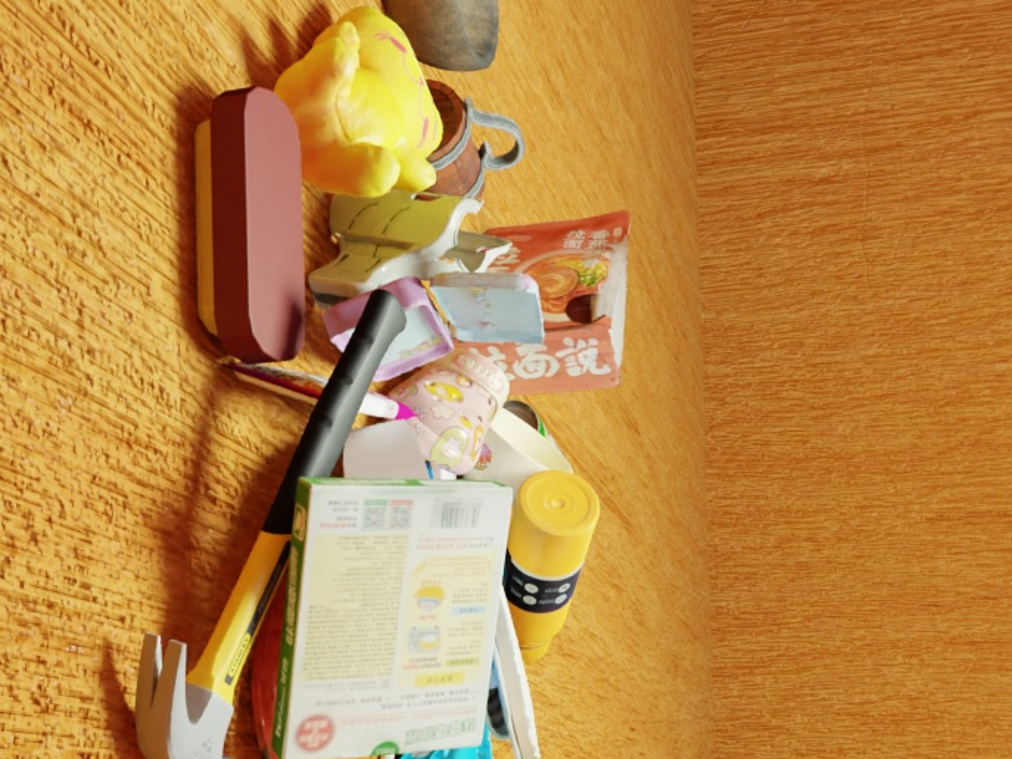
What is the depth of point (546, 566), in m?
1.26
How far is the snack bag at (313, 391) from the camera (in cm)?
93.5
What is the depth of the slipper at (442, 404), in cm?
115.3
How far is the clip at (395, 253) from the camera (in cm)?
101.4
